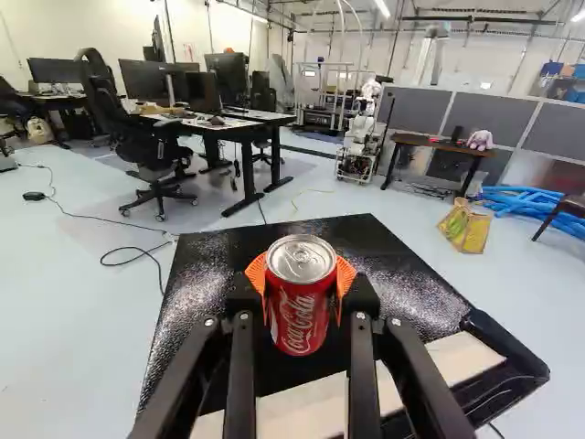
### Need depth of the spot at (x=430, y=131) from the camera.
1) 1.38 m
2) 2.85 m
2

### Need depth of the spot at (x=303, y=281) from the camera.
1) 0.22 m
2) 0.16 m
2

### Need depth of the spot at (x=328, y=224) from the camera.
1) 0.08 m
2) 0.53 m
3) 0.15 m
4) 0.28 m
2

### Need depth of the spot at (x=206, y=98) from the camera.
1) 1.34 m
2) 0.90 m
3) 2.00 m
3

